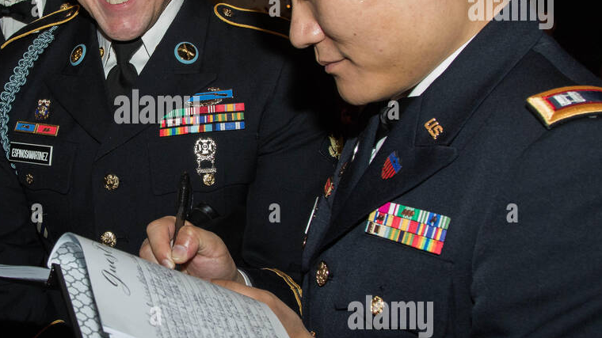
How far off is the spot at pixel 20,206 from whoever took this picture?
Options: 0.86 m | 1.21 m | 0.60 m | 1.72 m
1.72 m

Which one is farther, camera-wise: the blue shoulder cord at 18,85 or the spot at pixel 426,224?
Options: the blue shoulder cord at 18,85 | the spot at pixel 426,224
the blue shoulder cord at 18,85

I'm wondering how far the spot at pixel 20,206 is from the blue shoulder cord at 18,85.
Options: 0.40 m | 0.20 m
0.20 m

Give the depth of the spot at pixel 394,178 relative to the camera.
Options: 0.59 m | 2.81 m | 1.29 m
1.29 m

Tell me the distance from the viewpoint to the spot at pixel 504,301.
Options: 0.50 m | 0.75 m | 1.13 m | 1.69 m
1.13 m

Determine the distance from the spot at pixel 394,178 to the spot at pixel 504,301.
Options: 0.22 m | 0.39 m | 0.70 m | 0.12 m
0.22 m

